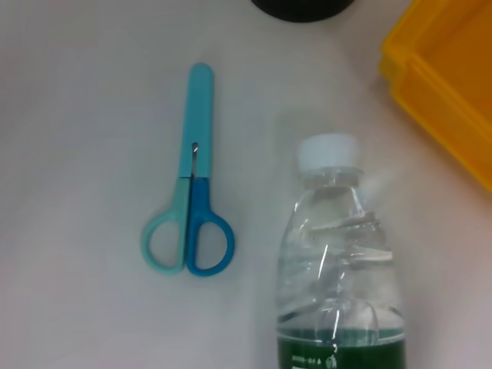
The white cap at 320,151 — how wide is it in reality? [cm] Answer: 1.7 cm
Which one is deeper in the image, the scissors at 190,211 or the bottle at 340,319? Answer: the scissors
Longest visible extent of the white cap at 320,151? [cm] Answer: 3.1 cm
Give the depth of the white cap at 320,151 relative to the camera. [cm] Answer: 23.4 cm
